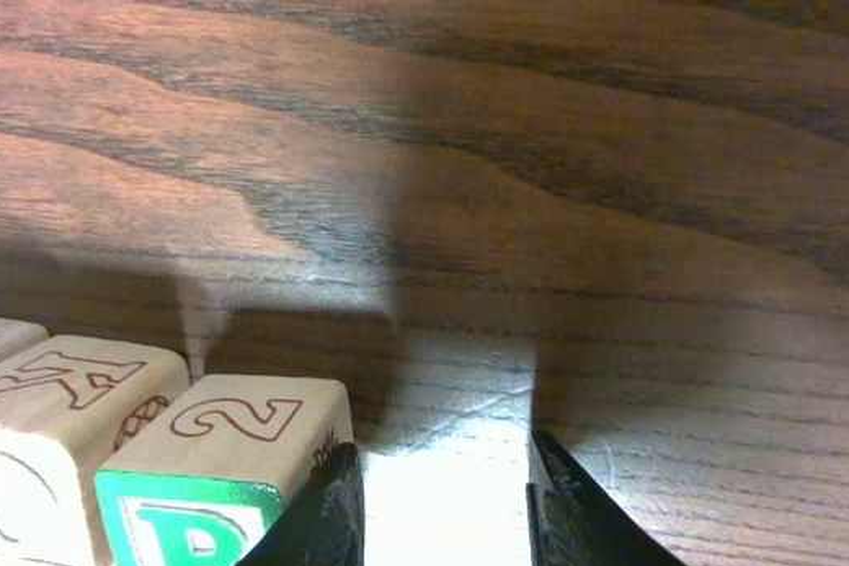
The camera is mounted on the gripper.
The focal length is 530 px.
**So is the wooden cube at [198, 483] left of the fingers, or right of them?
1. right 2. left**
2. left

